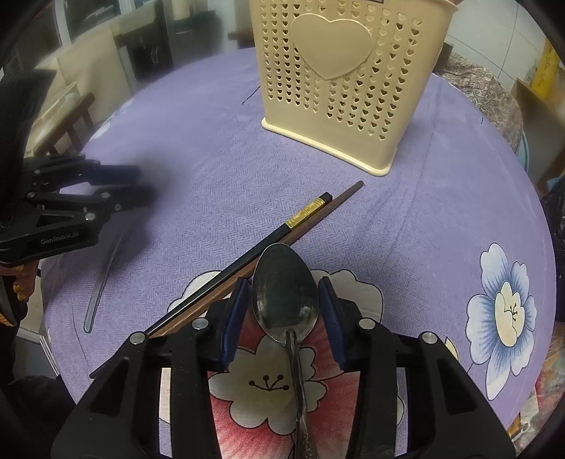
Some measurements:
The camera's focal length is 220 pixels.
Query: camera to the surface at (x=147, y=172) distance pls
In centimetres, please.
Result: 17.6 centimetres
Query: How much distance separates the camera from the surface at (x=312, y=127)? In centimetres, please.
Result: 17.2 centimetres
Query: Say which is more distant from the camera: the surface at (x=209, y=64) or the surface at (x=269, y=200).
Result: the surface at (x=209, y=64)
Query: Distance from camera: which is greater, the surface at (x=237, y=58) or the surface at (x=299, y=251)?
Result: the surface at (x=237, y=58)
